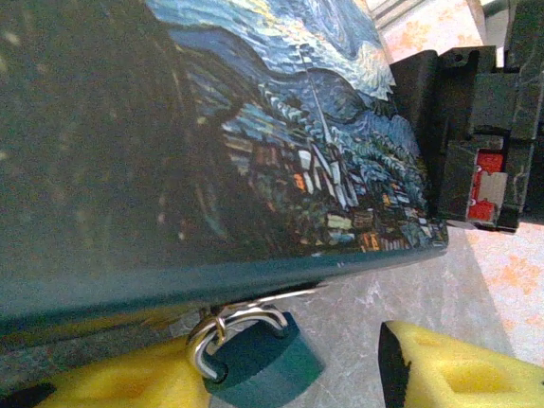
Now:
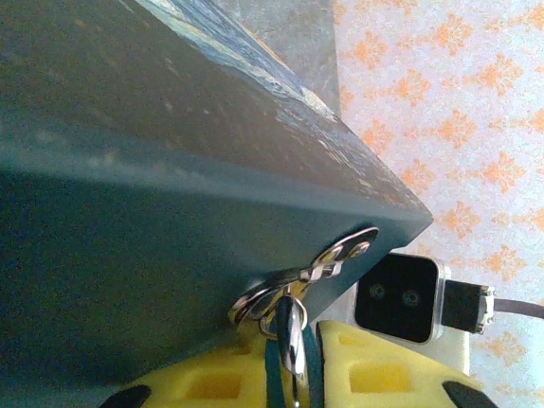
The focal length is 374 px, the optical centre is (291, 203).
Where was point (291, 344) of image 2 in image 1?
moved
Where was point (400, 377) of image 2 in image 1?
moved
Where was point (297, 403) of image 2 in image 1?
moved
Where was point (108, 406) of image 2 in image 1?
on the gripper
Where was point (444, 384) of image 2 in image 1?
on the gripper
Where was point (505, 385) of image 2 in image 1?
out of view
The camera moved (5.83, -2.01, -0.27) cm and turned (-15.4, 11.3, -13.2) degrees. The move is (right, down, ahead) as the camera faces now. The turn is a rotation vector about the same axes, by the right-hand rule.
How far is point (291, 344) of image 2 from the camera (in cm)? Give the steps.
Match in image 1: it moved, so can't triangulate
Estimated depth: about 6.5 cm
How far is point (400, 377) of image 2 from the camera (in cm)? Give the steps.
Match in image 1: it moved, so can't triangulate
Estimated depth: about 7.0 cm
